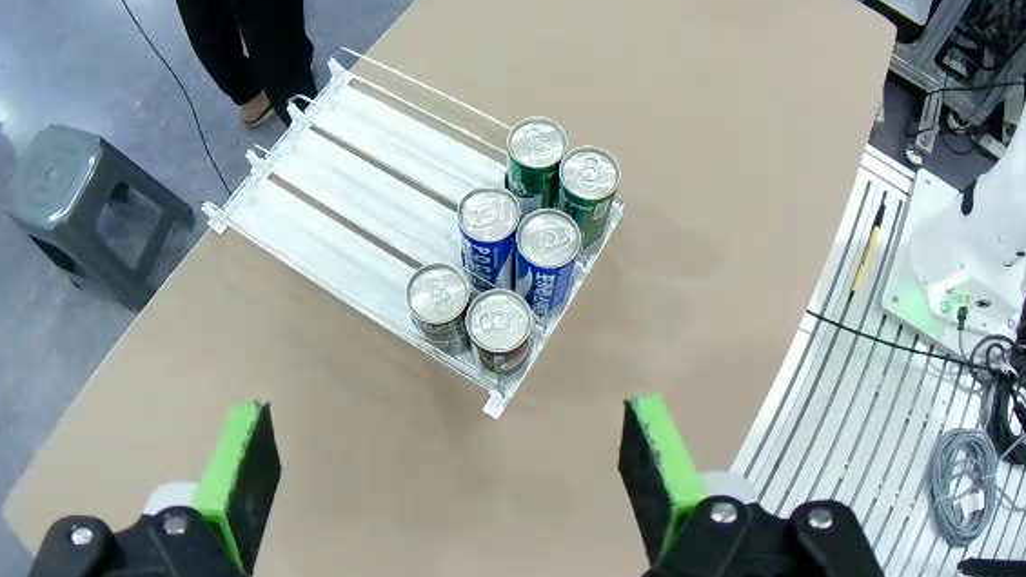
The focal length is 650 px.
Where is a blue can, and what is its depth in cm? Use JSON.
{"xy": [547, 234], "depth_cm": 51.5}
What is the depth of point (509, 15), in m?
0.81
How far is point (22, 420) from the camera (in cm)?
147.3
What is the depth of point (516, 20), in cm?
80.3
